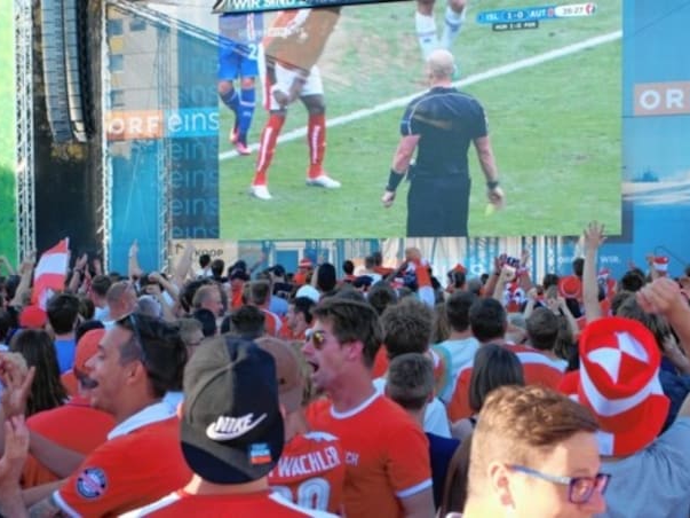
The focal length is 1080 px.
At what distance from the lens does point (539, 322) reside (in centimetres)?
523

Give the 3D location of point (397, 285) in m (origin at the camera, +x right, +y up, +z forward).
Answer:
(0.47, -0.24, 9.70)

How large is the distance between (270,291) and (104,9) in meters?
10.8

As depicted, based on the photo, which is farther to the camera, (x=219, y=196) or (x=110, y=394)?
(x=219, y=196)

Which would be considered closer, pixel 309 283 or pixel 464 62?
pixel 309 283

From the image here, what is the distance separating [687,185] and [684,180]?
0.07 meters

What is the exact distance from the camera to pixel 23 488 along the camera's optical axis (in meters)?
3.13

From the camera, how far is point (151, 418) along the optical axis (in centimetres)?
286

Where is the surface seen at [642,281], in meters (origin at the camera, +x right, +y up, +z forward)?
(2.38, -0.18, 8.67)

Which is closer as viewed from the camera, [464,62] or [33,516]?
[33,516]

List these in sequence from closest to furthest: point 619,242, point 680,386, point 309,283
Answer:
point 680,386 < point 309,283 < point 619,242

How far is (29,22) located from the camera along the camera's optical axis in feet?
55.4

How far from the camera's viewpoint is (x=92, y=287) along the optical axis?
8.56 meters

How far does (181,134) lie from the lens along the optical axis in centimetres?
1684

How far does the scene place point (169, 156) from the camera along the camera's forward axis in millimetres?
16868

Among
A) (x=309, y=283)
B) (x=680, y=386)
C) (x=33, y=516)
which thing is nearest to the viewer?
(x=33, y=516)

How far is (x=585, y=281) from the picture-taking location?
4.81m

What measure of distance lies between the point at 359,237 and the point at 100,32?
17.7ft

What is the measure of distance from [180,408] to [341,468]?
2.97ft

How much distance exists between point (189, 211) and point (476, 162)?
15.0 ft

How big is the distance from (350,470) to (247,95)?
45.1ft

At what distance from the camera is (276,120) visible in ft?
53.8

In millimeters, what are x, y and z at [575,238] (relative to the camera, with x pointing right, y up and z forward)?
(3175, 276, 14962)
